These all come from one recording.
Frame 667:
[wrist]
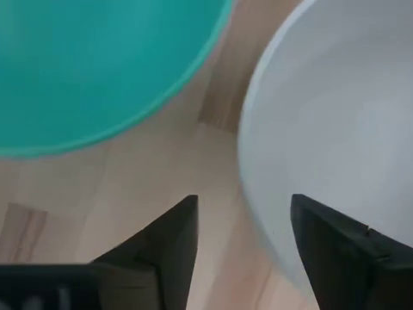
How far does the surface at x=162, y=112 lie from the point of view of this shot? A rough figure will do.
17cm.
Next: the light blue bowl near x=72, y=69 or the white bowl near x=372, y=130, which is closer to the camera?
The light blue bowl.
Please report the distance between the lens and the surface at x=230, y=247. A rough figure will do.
18cm.
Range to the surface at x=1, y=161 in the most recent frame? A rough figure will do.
16cm.
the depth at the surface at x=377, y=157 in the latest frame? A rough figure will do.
19cm.
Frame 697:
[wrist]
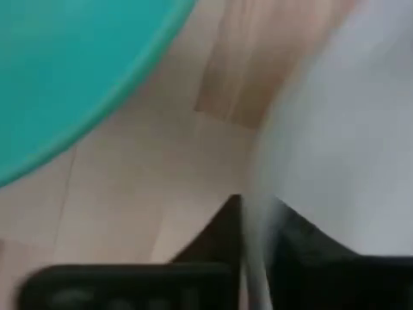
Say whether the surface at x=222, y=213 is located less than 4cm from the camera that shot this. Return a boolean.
False
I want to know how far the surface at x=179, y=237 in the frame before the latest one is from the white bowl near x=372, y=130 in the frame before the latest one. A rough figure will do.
17cm.
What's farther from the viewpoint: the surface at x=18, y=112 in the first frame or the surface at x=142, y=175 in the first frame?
The surface at x=142, y=175 in the first frame.
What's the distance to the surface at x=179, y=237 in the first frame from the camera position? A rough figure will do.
7cm.
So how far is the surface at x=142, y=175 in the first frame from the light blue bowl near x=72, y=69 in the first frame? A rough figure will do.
7cm.
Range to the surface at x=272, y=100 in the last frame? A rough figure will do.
12cm.
